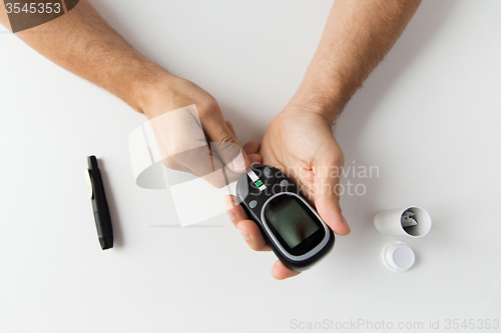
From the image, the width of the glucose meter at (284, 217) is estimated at 0.052 meters.
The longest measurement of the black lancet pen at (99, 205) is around 0.097 meters.
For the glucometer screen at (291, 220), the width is 0.034 meters.
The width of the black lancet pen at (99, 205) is 0.016 meters.
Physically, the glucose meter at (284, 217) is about 0.105 meters in length.
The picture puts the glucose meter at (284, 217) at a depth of 0.306 meters.
